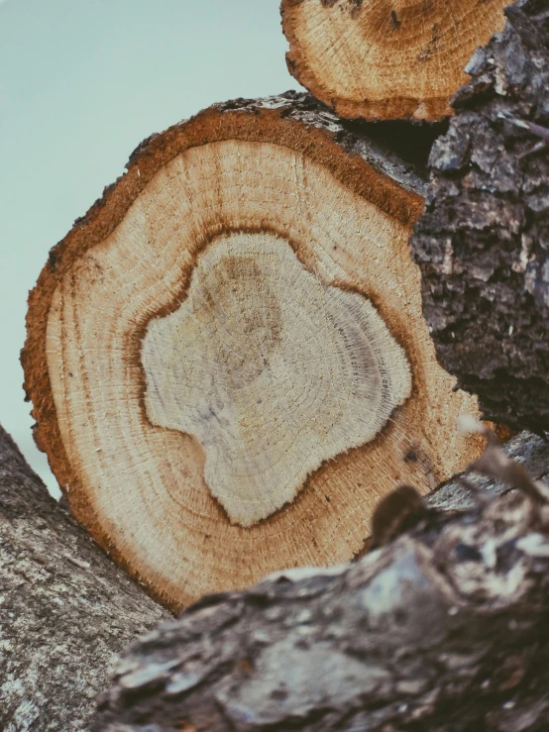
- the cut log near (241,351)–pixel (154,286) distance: 59 millimetres
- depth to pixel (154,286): 607 millimetres
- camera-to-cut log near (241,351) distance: 609 millimetres
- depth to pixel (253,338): 605 millimetres
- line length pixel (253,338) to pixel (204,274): 43 millimetres
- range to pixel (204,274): 598 millimetres
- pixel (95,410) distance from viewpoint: 632 millimetres
